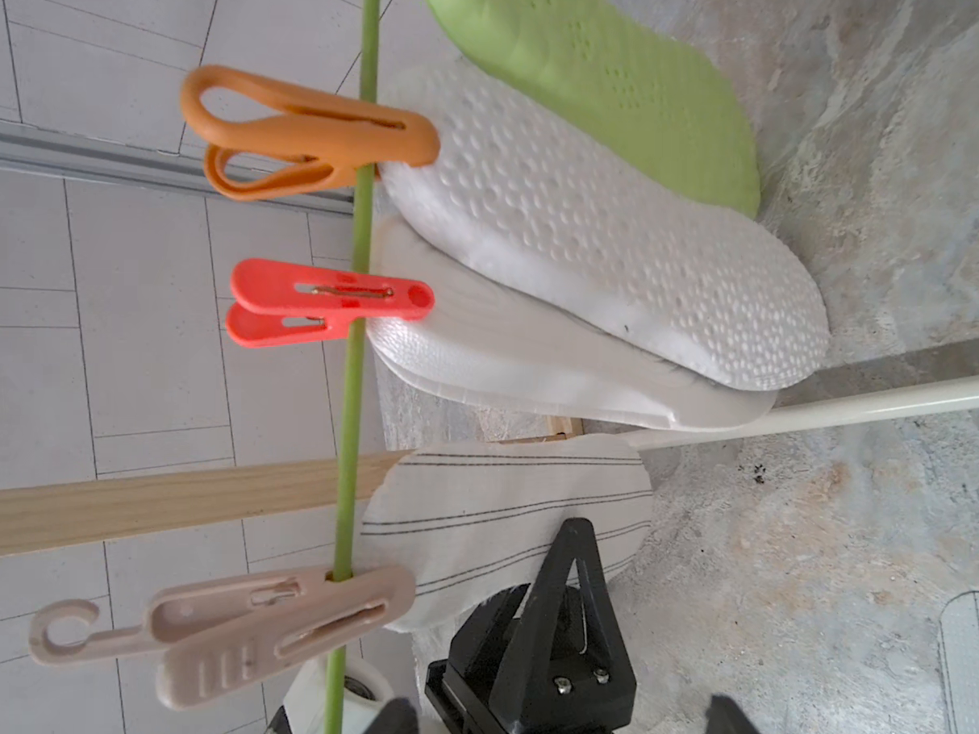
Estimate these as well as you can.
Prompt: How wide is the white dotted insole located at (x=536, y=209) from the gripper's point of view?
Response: 53 mm

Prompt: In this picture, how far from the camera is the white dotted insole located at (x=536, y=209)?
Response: 154 mm

